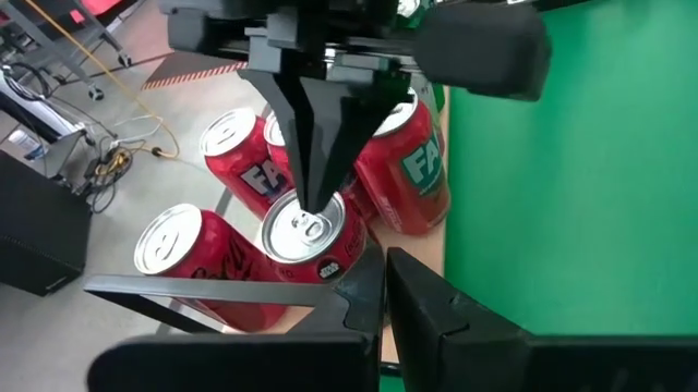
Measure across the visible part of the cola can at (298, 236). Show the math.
Real size: about 6.2 cm
Opposite edges: (260, 235), (365, 240)
Size in pixels = sqrt((365 - 260)^2 + (240 - 235)^2) = 105 px
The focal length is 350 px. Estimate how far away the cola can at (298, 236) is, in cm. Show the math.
Depth = focal length * real size / size in pixels = 350 * 6.2 / 105 = 20.7 cm
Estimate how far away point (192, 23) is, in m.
0.179
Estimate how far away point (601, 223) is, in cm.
30.8
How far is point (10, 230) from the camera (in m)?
1.664
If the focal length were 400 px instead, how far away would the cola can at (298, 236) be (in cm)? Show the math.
Depth = focal length * real size / size in pixels = 400 * 6.2 / 105 = 23.6 cm
